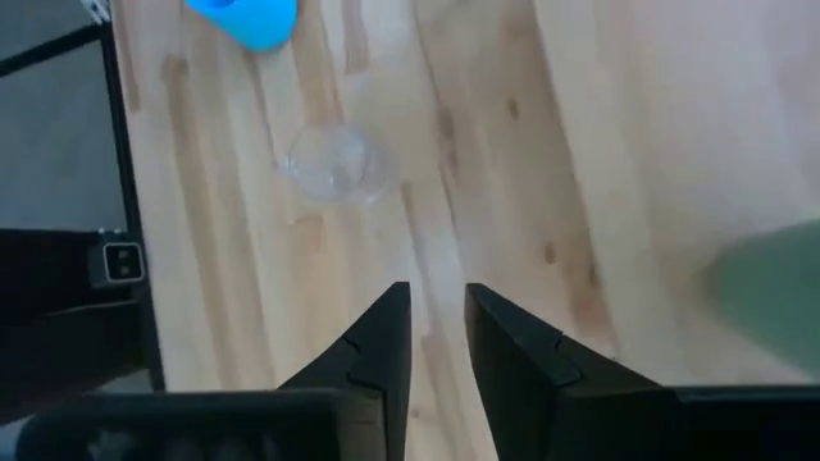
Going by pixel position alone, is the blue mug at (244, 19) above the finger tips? yes
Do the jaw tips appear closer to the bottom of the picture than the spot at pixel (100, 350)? no
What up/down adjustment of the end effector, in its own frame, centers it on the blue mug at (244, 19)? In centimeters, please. 11 up
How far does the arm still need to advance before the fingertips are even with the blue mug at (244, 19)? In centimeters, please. 36
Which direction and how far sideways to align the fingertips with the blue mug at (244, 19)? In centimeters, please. 17 to the left
